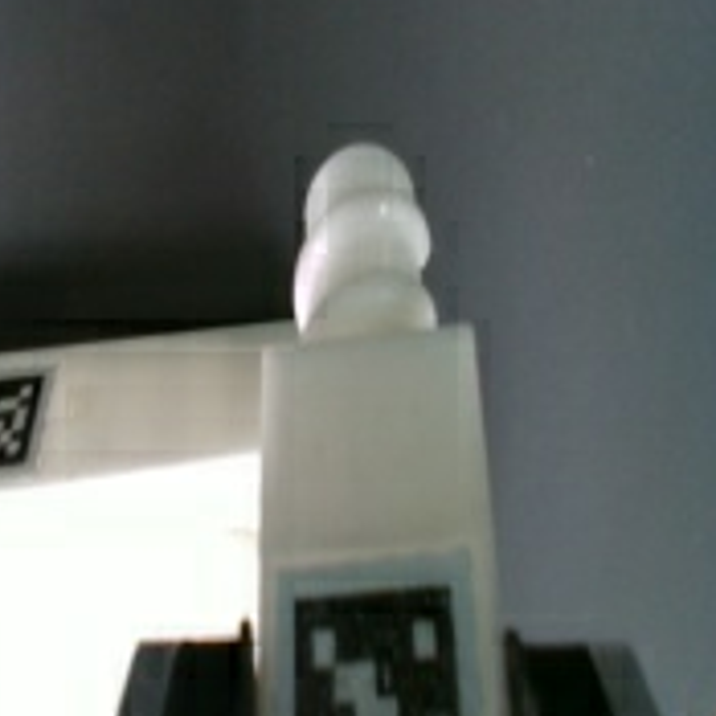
camera to pixel x=284, y=607 distance pls
[A] 0.050 metres
[B] 0.075 metres
[C] 0.111 metres
=> [B]
camera to pixel x=308, y=476 distance pls
[A] 0.047 metres
[B] 0.079 metres
=> [B]
camera to pixel x=141, y=141 distance pls
[A] 0.100 metres
[B] 0.236 metres
[C] 0.361 metres
[D] 0.154 metres
=> [D]
camera to pixel x=538, y=668 distance pls
[A] 0.307 metres
[B] 0.076 metres
[C] 0.152 metres
=> [B]
camera to pixel x=681, y=272 distance pls
[A] 0.196 metres
[B] 0.305 metres
=> [A]
camera to pixel x=632, y=636 distance pls
[A] 0.119 metres
[B] 0.248 metres
[C] 0.514 metres
[D] 0.058 metres
=> [B]
Could you estimate how far pixel x=132, y=202 is from the camera?
[A] 0.158 metres
[B] 0.263 metres
=> [A]
